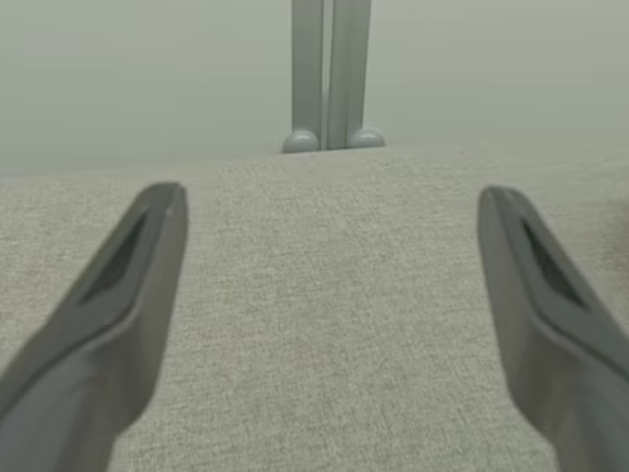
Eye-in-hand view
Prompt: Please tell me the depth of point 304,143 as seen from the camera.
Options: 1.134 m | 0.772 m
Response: 0.772 m

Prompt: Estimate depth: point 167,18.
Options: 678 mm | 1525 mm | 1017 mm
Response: 678 mm

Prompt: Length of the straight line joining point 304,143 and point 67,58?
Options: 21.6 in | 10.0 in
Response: 10.0 in

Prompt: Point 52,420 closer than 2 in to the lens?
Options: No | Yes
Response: No

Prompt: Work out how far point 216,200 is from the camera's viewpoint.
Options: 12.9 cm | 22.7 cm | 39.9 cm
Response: 39.9 cm

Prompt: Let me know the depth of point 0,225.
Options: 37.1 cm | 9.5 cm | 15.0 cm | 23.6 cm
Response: 37.1 cm

